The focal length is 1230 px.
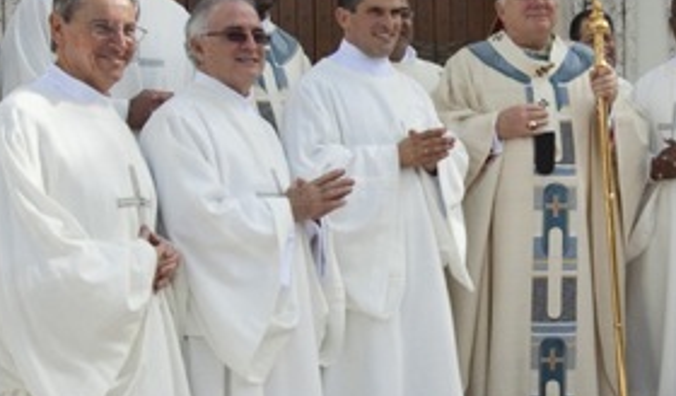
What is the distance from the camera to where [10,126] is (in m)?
3.47

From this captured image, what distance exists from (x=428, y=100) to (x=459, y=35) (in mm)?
3251

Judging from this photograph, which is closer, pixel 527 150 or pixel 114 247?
pixel 114 247

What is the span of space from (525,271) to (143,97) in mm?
1959

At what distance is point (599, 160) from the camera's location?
5592 millimetres

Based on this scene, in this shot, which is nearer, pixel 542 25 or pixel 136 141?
pixel 136 141

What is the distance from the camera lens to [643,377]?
5715 millimetres

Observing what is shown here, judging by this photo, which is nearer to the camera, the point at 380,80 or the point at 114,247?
the point at 114,247

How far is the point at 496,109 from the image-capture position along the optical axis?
558cm

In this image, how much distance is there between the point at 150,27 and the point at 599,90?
192 cm

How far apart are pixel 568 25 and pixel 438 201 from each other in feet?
9.84

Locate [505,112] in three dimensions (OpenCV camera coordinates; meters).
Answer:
(0.74, -0.38, 5.43)

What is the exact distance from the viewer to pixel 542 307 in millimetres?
5519

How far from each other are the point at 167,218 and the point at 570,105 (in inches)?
93.3

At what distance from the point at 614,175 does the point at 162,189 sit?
249cm

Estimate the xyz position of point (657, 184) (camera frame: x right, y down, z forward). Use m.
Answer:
(1.52, -0.07, 5.75)

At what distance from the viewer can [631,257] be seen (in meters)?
5.79

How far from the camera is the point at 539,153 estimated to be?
5.54 m

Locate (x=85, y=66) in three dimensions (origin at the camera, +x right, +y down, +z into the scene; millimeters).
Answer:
(-709, -372, 3683)

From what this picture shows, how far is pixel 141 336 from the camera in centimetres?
353

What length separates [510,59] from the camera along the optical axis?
562cm
